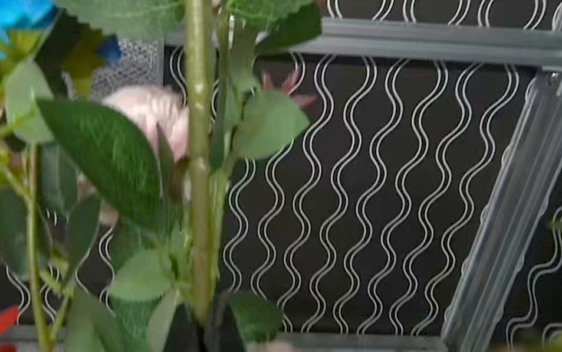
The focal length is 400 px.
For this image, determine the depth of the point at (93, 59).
approx. 16.1 centimetres
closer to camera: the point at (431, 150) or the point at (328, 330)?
the point at (431, 150)
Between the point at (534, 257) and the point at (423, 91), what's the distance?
approx. 23.9 centimetres
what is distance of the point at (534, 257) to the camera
approx. 57.4 centimetres
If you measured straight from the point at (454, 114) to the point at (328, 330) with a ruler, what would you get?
approx. 33.3 centimetres
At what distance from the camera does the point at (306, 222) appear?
approx. 54.9 centimetres
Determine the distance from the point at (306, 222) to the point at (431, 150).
approx. 17.4 centimetres
